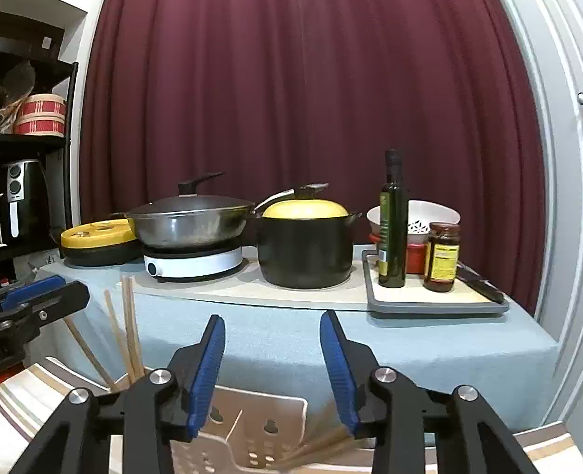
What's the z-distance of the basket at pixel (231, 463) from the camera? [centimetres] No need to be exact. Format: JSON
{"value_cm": 18}
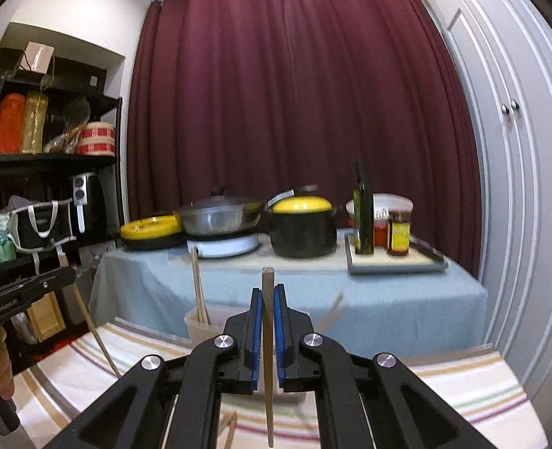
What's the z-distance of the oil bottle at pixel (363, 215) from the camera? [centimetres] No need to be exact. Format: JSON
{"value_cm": 61}
